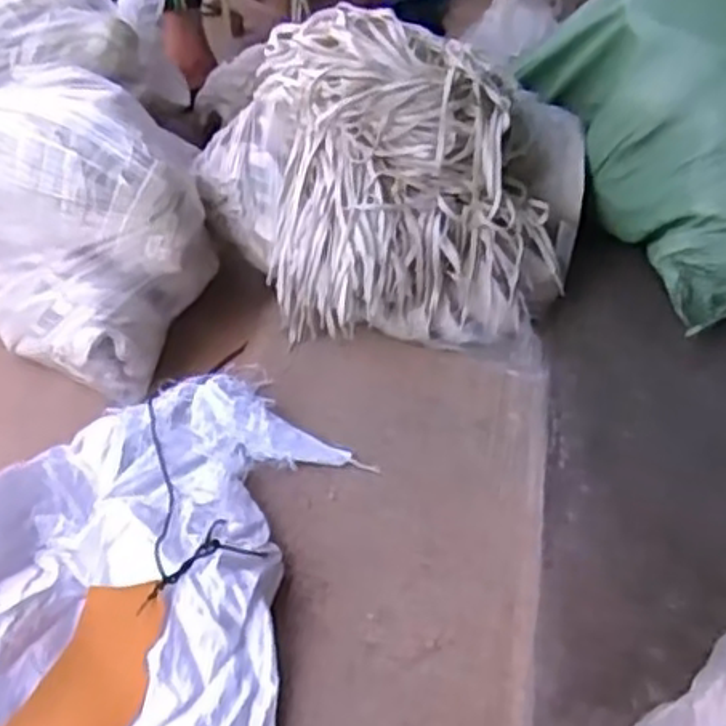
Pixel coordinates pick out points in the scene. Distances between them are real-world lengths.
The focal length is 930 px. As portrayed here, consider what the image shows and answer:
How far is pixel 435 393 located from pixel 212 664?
0.49 m

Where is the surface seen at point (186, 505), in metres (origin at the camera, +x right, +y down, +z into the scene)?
(-0.193, 0.156, 1.009)

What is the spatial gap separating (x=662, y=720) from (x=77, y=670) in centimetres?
53.9

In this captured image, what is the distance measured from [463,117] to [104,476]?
64.6 cm

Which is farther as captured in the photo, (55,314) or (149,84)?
(149,84)

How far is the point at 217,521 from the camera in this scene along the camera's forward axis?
972mm

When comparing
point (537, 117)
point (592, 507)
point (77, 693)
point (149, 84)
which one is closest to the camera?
point (77, 693)

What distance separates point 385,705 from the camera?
0.88m

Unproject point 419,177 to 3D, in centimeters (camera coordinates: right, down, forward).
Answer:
(7.5, -24.7, 124.4)

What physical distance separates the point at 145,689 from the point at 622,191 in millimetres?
911

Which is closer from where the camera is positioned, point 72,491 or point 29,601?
point 29,601

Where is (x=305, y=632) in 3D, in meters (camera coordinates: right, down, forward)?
(-0.059, 0.275, 0.934)

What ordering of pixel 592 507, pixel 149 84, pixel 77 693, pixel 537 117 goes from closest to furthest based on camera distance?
pixel 77 693 < pixel 592 507 < pixel 537 117 < pixel 149 84

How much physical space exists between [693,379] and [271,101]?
0.70m

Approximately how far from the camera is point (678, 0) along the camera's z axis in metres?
1.28

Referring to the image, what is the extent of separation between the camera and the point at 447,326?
1.24 m

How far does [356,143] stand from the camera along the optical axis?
124.6 cm

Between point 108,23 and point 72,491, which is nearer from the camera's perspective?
point 72,491

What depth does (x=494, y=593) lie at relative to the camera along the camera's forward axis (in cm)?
96.4

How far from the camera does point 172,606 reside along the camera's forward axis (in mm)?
889

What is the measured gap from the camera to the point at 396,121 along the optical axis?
122.0cm

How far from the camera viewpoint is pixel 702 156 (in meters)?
1.21

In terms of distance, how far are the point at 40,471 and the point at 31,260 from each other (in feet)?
1.04
